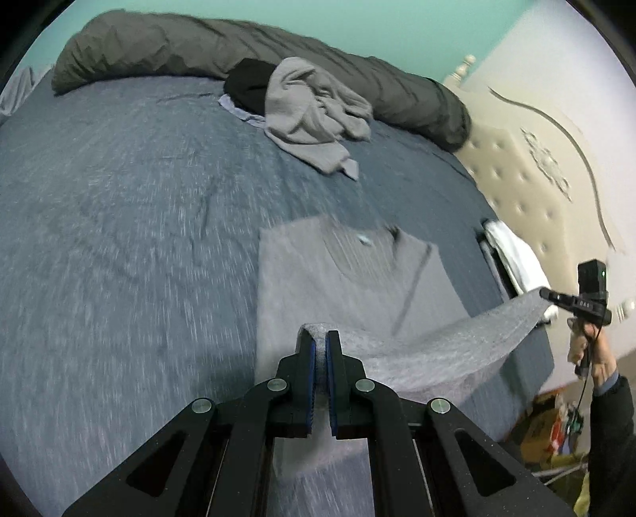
### Please give distance of the blue bedspread at pixel (x=119, y=238) from the crumpled grey garment at pixel (x=313, y=115). Give it in cm.
48.2 centimeters

### depth from camera for the grey sweater at pixel (x=341, y=278)
Give it in cm.
37.9 centimeters

### Relative to the camera, is the crumpled grey garment at pixel (x=313, y=115) farther off than point (x=456, y=192)? (yes/no)
no

### Can you see whether the blue bedspread at pixel (x=119, y=238) or point (x=396, y=214) is farther from the camera?
point (x=396, y=214)

